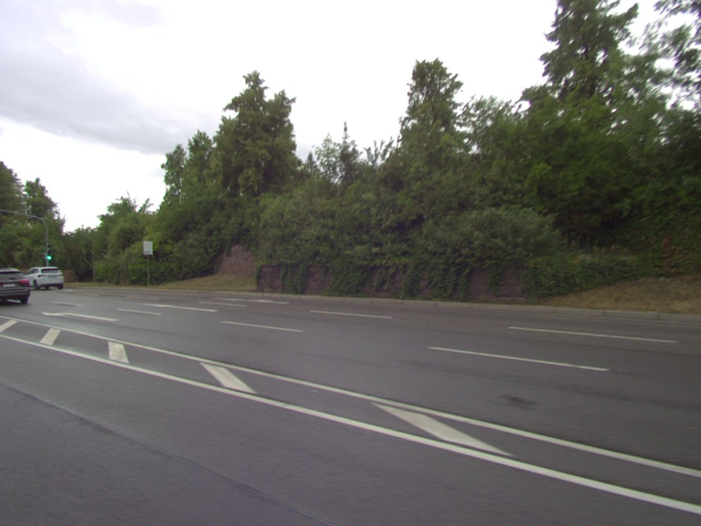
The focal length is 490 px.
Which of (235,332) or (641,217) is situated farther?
(641,217)

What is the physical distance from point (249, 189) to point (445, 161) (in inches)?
532

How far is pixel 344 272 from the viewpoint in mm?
19136

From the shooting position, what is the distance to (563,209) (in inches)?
632

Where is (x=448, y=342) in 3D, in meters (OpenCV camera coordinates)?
(1.88, 1.49, 9.78)

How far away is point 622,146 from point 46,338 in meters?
16.6

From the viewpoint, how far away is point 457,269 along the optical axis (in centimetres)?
1629

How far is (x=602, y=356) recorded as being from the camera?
8.47m

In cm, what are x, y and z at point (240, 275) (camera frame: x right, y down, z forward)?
(-659, 71, 2894)

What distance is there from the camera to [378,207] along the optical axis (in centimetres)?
1982

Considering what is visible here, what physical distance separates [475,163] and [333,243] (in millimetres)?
6081

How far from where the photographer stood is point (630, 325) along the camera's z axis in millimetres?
12206

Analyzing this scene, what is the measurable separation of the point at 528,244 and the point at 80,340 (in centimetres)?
1241

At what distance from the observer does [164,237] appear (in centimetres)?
3277

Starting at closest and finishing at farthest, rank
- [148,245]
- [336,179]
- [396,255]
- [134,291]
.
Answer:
[396,255] < [336,179] < [134,291] < [148,245]

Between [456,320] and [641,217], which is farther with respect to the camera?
[641,217]

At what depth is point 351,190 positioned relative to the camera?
75.1 feet

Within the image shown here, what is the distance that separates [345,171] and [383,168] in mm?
1898

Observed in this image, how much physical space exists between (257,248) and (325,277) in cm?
958

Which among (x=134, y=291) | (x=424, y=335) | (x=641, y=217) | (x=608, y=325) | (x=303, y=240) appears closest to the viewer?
(x=424, y=335)

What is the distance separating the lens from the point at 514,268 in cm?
1524

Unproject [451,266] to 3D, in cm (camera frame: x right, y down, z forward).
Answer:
(325, 12, 1637)

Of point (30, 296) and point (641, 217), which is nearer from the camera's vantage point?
point (641, 217)
